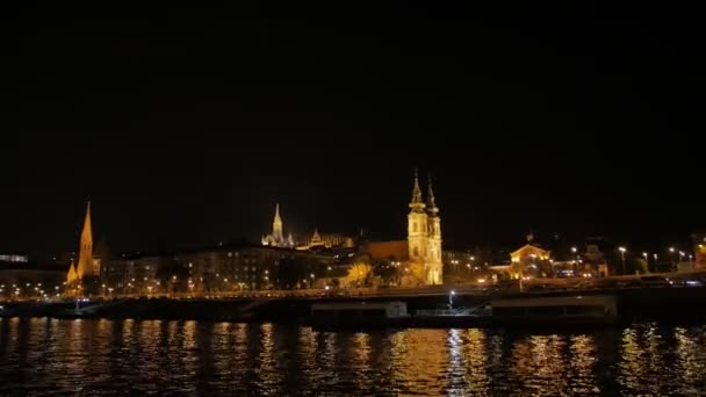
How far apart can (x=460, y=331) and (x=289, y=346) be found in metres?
18.4

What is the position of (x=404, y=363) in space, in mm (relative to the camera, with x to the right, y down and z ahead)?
(3043, 9745, 41344)

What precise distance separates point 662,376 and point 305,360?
21.2 metres

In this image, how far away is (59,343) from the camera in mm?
64125

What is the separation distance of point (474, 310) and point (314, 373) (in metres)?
42.6

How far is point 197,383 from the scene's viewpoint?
3550 cm

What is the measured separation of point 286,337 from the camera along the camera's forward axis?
219 ft

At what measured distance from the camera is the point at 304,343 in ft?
195

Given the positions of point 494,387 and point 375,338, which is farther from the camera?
point 375,338

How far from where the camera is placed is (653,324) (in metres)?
67.3

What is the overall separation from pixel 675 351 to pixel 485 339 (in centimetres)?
1585

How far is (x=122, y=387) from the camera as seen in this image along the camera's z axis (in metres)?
34.6

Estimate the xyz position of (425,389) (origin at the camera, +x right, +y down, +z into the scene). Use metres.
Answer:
(3.31, 8.71, 32.00)

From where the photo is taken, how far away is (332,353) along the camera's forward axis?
162 ft

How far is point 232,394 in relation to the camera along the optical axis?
104 ft

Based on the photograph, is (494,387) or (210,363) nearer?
(494,387)

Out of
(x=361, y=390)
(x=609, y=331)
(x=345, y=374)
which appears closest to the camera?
(x=361, y=390)

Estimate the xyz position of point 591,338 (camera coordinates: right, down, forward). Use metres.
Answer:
(18.52, 10.86, 54.50)

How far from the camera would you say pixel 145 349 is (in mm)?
54719

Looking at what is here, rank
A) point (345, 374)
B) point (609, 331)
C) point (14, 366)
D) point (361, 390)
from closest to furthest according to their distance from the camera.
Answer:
point (361, 390) < point (345, 374) < point (14, 366) < point (609, 331)

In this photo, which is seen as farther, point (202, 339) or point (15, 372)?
point (202, 339)

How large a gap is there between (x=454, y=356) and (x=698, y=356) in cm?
1403

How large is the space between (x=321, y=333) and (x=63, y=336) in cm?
2761
